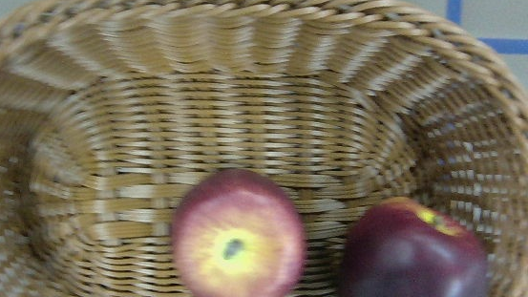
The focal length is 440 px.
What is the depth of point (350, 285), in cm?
26.1
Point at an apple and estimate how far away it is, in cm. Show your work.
Pixel: (238, 235)
Edge pixels: (182, 282), (293, 203)
Size in the image = √((293 - 182)² + (282 - 203)²) = 136 px
Physical size ≈ 7.1 cm
Distance = focal length × physical size / size in the image = 440 × 7.1 / 136 = 23.0 cm
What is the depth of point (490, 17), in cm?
29.7
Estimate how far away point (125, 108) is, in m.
0.280
